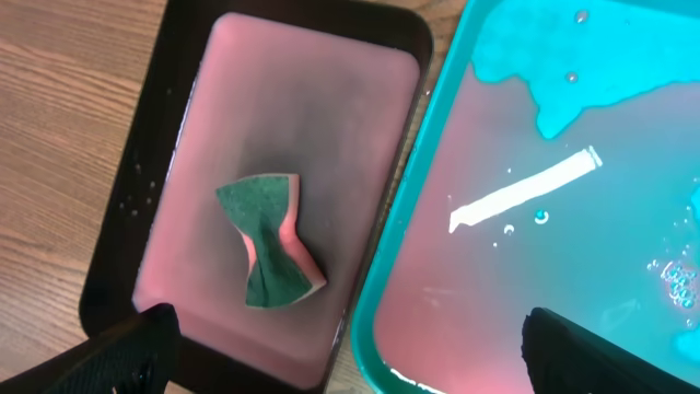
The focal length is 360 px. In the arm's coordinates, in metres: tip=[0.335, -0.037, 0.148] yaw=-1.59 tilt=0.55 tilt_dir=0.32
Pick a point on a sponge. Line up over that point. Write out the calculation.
Sponge: at (258, 200)
Going straight down, the gripper lands at: (391, 260)
Gap right in the image ≈ -0.085 m
Gap up in the image ≈ 0.038 m
Image right, in the arm's axes = (cos(yaw), sin(yaw)) = (cos(-1.59), sin(-1.59)) = (-0.019, -1.000)
Image up, in the arm's axes = (-sin(yaw), cos(yaw)) = (1.000, -0.019)
Move = gap right · image right + gap up · image up = -0.085 · (-0.019, -1.000) + 0.038 · (1.000, -0.019) = (0.040, 0.084) m
Target = tip + move = (0.335, -0.037) + (0.040, 0.084) = (0.375, 0.047) m
Length of the move = √(0.040² + 0.084²) = 0.093 m
Lined up to begin with (within 0.02 m)? 0.093 ≥ 0.02, so no
